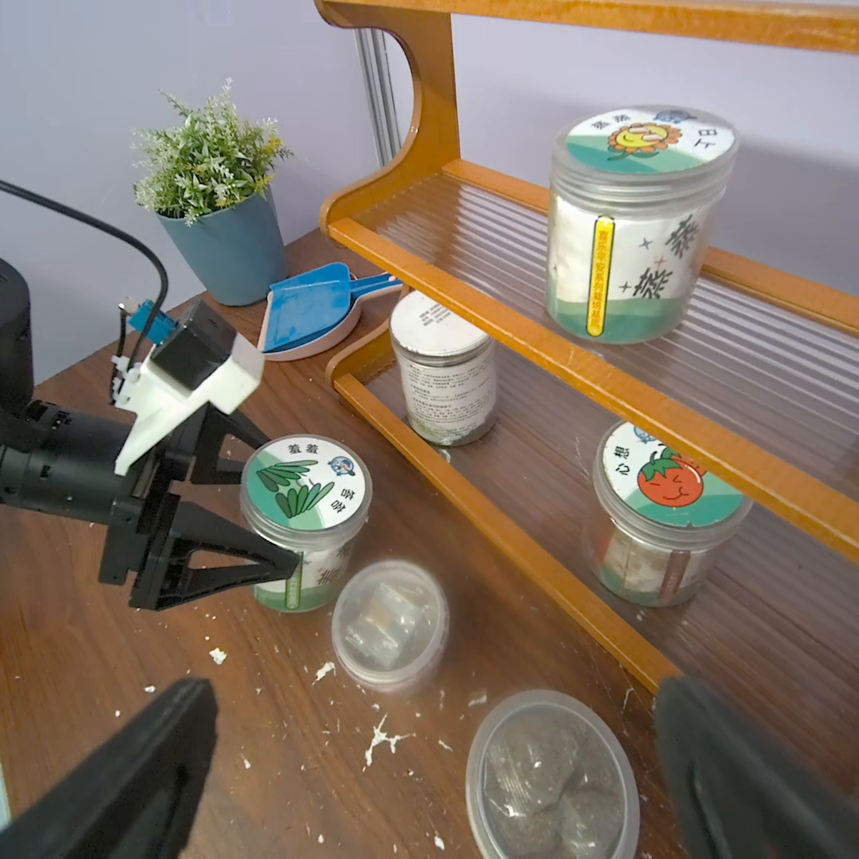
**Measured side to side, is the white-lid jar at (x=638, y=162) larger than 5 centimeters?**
yes

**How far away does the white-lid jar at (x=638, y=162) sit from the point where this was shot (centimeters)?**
22.0 centimeters

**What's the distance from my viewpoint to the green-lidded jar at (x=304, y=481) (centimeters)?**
32.2 centimeters

